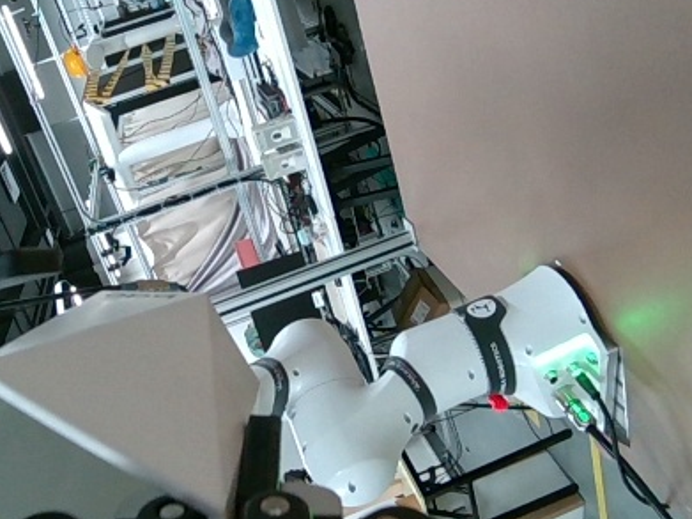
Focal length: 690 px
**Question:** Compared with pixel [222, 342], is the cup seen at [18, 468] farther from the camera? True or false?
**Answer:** false

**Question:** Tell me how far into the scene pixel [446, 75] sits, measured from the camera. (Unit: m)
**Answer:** The z-distance from the camera to pixel [446, 75] is 1.148m.

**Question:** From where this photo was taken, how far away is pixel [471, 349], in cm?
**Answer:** The depth of pixel [471, 349] is 97.1cm.

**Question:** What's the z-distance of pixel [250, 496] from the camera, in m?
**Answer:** Seen from the camera, pixel [250, 496] lies at a depth of 0.127m.

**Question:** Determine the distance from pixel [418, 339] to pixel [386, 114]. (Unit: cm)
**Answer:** Between pixel [418, 339] and pixel [386, 114], the distance is 77.0cm.

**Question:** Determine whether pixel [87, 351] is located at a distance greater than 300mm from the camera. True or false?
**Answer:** false

